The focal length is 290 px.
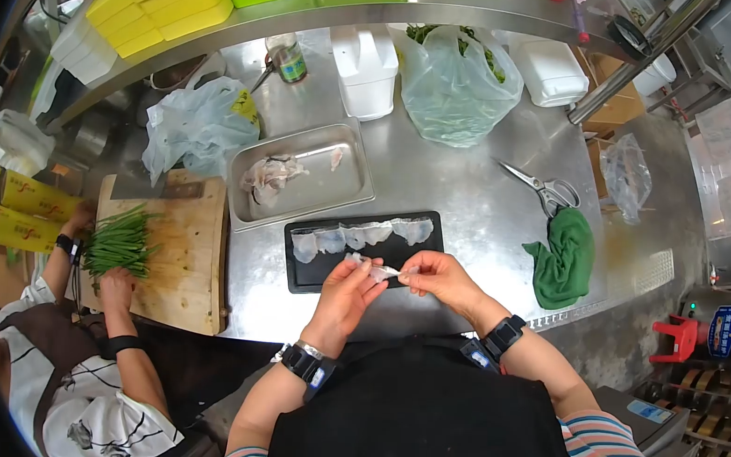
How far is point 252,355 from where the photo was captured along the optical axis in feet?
1.94

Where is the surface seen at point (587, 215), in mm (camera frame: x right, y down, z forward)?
(487, -23, 496)

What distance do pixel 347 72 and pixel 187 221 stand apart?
42.9 cm

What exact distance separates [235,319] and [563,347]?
1.51m

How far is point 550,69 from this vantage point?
447mm

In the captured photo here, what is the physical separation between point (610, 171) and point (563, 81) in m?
0.70

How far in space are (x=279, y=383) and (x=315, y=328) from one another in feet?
0.31

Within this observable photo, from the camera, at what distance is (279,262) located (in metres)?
0.52

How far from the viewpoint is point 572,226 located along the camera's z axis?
1.570 feet

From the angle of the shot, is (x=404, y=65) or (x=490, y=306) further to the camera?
(x=404, y=65)

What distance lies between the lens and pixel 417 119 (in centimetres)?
52.8

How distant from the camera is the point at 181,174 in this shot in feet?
1.71

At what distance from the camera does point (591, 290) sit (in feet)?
1.53

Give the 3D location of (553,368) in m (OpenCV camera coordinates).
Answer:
(0.233, 0.186, 0.278)

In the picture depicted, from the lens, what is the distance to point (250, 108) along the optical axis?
0.52 m

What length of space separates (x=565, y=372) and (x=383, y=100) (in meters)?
0.54

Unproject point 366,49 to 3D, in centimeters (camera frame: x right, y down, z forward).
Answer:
(-0.5, -24.8, 34.5)

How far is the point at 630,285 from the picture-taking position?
1.10 meters

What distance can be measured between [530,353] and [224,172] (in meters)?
0.59
